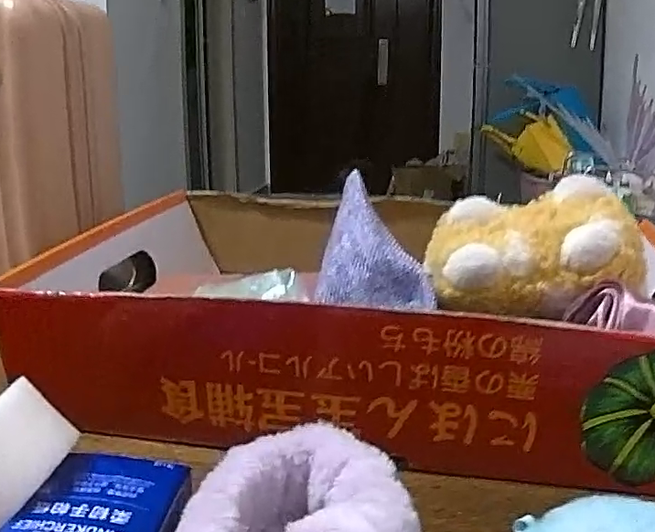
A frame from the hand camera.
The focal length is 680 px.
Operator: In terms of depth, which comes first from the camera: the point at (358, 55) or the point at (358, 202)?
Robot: the point at (358, 202)
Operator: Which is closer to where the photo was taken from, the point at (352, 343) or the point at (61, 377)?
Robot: the point at (352, 343)
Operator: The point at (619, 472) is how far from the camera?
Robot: about 241 mm
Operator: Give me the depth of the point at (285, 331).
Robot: about 253 mm
